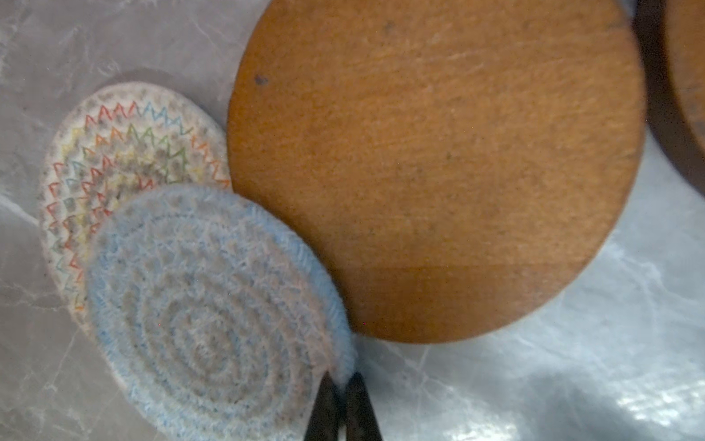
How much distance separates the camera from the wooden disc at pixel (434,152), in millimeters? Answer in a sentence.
Looking through the camera, the wooden disc at pixel (434,152) is about 80 millimeters away.
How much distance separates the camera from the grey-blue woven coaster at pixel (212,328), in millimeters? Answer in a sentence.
Looking through the camera, the grey-blue woven coaster at pixel (212,328) is about 96 millimeters away.
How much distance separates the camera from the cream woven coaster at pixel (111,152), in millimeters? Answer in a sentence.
Looking through the camera, the cream woven coaster at pixel (111,152) is about 114 millimeters away.
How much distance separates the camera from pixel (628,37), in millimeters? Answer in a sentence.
Looking through the camera, pixel (628,37) is about 68 millimeters away.
